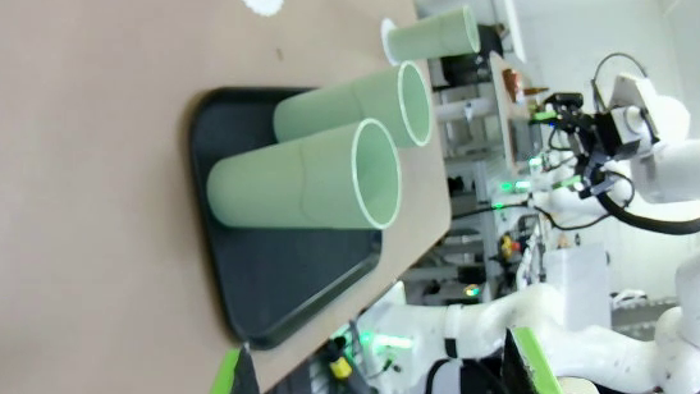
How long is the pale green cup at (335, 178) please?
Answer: About 0.17 m.
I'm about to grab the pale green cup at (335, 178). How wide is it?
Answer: About 0.07 m.
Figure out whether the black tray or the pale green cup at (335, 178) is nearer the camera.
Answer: The pale green cup.
